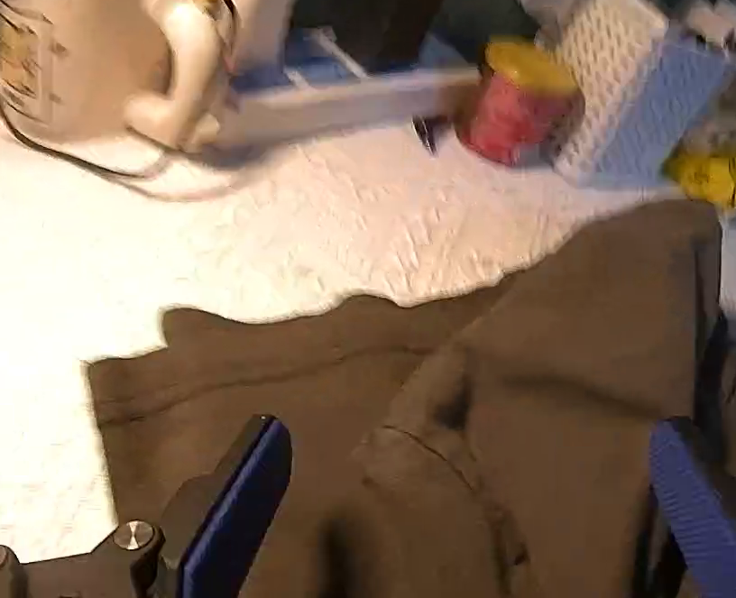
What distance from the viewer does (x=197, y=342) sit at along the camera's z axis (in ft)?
0.57

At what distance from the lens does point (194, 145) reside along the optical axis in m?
0.24

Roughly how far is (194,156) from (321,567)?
192 mm

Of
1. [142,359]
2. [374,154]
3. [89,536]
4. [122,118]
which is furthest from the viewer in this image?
[374,154]

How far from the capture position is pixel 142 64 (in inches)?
9.01

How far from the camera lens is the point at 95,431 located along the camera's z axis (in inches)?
6.25

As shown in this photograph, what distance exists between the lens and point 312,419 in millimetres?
168

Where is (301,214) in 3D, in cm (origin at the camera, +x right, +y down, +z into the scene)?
(-3.0, -3.8, 24.8)

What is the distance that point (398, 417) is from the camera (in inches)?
6.58

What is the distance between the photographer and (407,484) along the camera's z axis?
15.2cm

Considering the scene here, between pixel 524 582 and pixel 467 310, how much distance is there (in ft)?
0.37

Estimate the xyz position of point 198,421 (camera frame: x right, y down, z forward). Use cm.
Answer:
(-5.1, 3.6, 15.7)

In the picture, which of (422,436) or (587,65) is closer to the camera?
(422,436)

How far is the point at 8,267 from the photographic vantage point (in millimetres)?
184

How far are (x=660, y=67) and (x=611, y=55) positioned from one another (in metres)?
0.03

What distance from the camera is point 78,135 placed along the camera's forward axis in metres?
0.23

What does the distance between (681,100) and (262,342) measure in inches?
11.48

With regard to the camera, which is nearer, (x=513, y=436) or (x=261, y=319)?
(x=513, y=436)

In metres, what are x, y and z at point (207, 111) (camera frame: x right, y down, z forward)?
(-0.074, -0.082, 0.231)

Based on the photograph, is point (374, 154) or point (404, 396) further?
point (374, 154)

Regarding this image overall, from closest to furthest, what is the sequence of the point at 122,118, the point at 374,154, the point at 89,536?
the point at 89,536
the point at 122,118
the point at 374,154

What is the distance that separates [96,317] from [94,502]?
0.223 ft
